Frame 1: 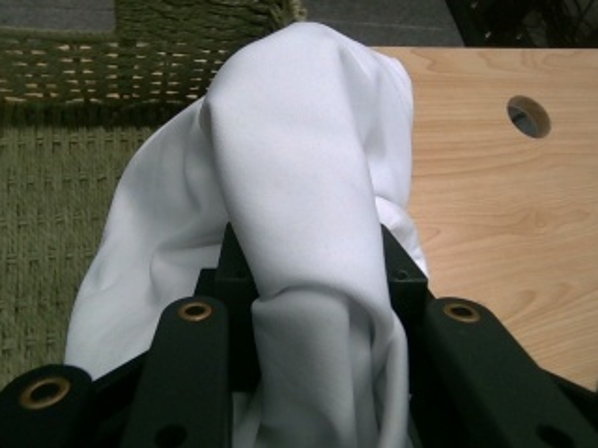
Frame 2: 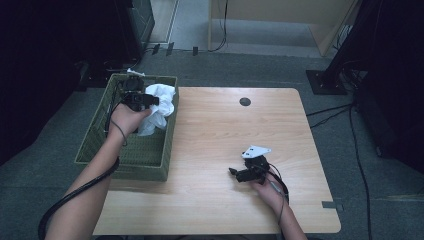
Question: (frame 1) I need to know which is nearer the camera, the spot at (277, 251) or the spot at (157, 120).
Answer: spot at (277, 251)

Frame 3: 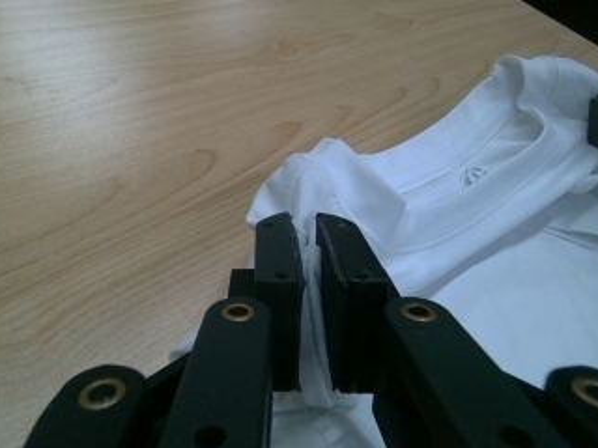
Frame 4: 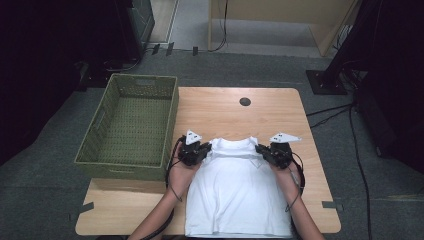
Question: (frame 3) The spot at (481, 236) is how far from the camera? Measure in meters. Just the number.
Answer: 0.155

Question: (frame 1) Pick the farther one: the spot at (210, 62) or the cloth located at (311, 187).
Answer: spot at (210, 62)

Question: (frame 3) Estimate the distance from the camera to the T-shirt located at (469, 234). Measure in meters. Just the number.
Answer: 0.154

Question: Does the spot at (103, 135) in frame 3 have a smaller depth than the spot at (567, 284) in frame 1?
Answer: yes

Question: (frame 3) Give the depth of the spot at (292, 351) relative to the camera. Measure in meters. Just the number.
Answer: 0.077

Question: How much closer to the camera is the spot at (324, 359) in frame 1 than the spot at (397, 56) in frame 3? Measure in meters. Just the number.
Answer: 0.199

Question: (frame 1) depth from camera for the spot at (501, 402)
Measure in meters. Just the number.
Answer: 0.055

